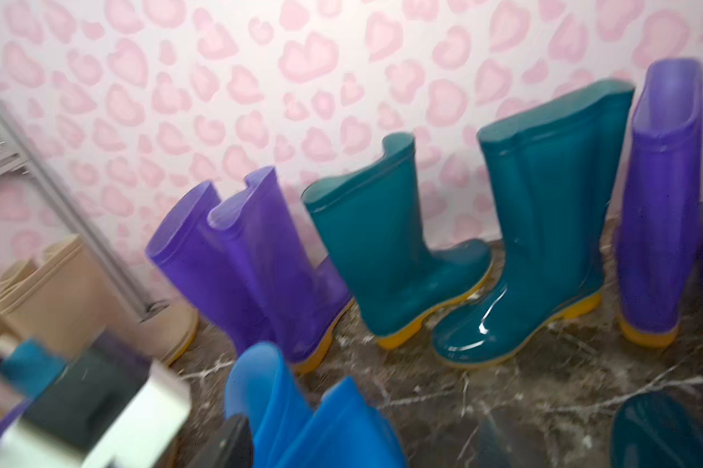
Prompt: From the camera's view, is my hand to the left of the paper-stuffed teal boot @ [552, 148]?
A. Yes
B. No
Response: A

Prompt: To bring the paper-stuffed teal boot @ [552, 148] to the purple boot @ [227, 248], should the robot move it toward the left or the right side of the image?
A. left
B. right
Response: A

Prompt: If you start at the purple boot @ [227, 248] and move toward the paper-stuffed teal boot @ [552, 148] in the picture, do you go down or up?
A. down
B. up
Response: B

